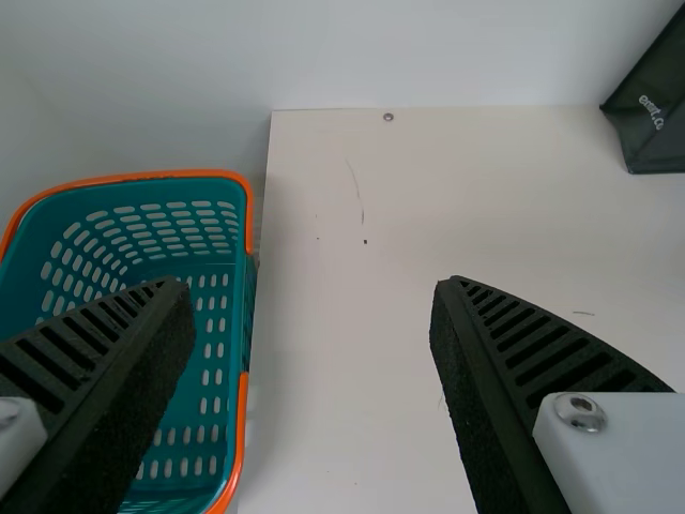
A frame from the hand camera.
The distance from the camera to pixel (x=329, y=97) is 0.568 m.
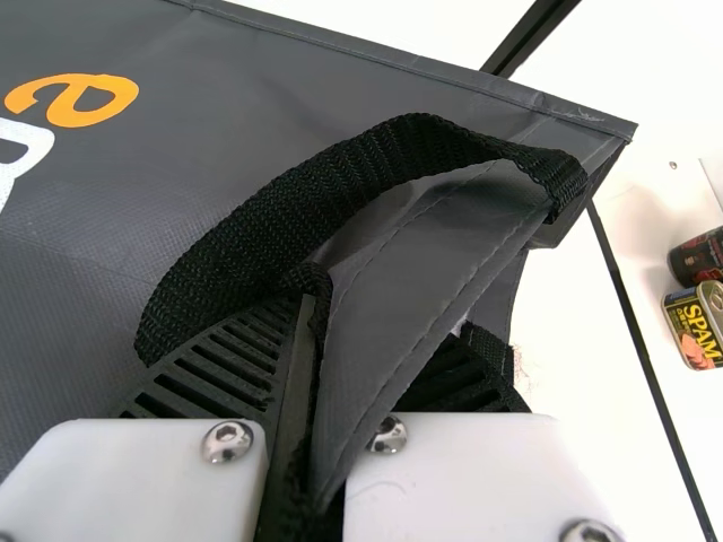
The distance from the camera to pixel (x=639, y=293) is 0.516 m.
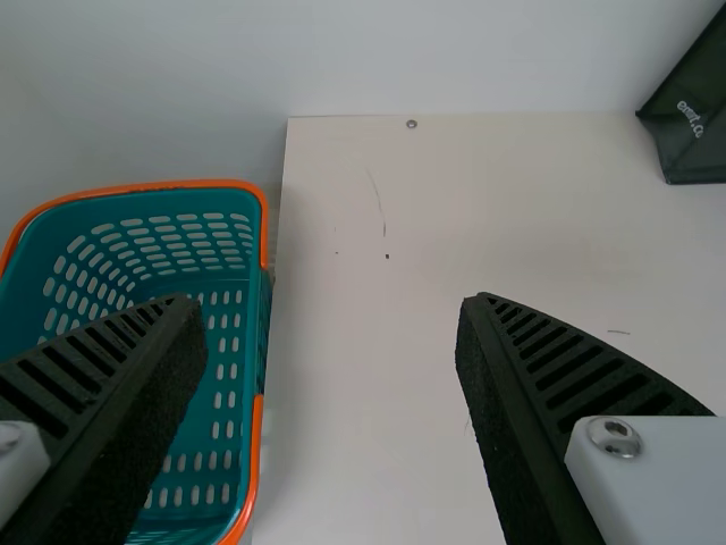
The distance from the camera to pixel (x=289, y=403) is 0.421 m.
